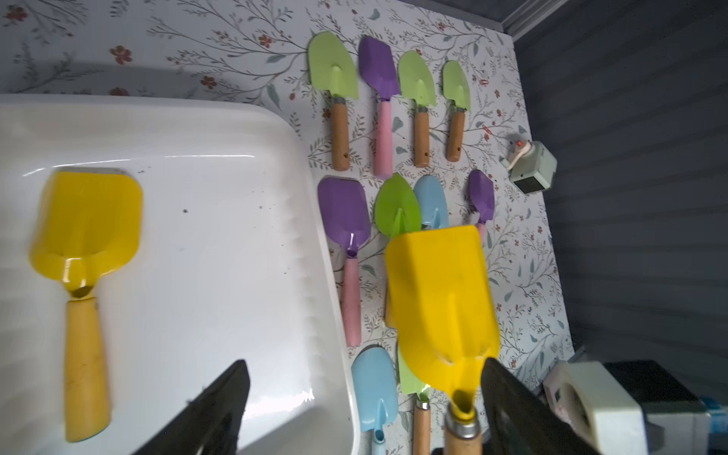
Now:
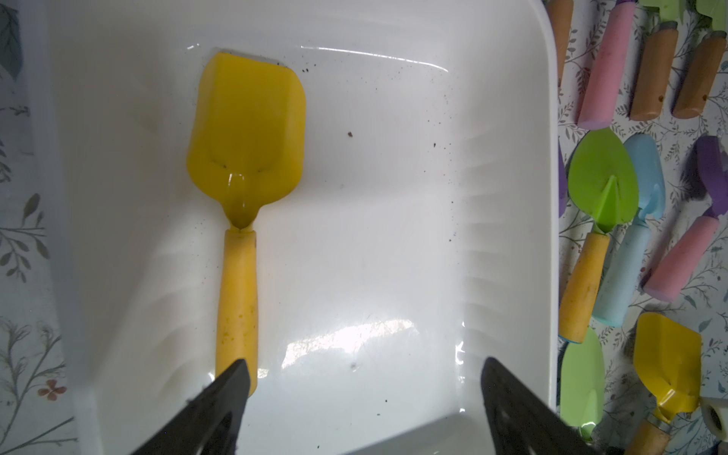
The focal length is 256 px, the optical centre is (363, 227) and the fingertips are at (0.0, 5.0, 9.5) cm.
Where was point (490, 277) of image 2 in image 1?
[314, 295]
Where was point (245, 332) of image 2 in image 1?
[91, 378]
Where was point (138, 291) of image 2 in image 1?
out of view
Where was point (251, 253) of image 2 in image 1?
[93, 314]
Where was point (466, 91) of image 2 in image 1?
[277, 169]
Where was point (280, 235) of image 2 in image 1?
[126, 295]
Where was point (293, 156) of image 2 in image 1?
[127, 235]
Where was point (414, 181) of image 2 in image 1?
[247, 234]
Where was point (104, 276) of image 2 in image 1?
out of view
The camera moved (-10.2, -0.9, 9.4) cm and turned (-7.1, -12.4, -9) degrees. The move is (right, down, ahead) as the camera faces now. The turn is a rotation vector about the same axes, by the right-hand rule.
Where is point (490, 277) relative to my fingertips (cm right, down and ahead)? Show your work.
Match in image 1: (314, 295)
Lens distortion: small
With the camera's turn undone = (314, 295) rotated by (7.1, 12.4, 9) degrees = (363, 257)
Parallax in x = 363 - 490 = -127 px
Pixels from centre = 363 - 363 = 0 px
Depth = (focal length × move right - pixels from centre × move ahead) / parallax = (256 × (-10.2) - 0 × 9.4) / (-127) = (-2611.2 - 0) / (-127) = -2611.2 / (-127) = 20.6 cm
Right of the camera ≈ 10.2 cm
Down from the camera ≈ 3.8 cm
Offset = (right, down, depth) - fingertips = (10.2, 3.8, 20.6) - (0.0, 5.0, 9.5) = (10.2, -1.2, 11.1) cm
If I closed now, would that point be between the fingertips? no
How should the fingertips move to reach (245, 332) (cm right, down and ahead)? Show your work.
Match in image 1: (91, 378)
Lens distortion: small
With the camera's turn undone = (91, 378) rotated by (7.1, 12.4, 9) degrees = (184, 286)
Parallax in x = 184 - 245 = -61 px
Pixels from centre = 184 - 363 = -179 px
Depth = (focal length × move right - pixels from centre × move ahead) / parallax = (256 × (-10.2) - (-179) × 9.4) / (-61) = (-2611.2 - (-1682.6)) / (-61) = -928.6 / (-61) = 15.2 cm
Right of the camera ≈ -7.0 cm
Down from the camera ≈ 5.9 cm
Offset = (right, down, depth) - fingertips = (-7.0, 5.9, 15.2) - (0.0, 5.0, 9.5) = (-7.0, 0.9, 5.7) cm
If I closed now, would that point be between the fingertips? no
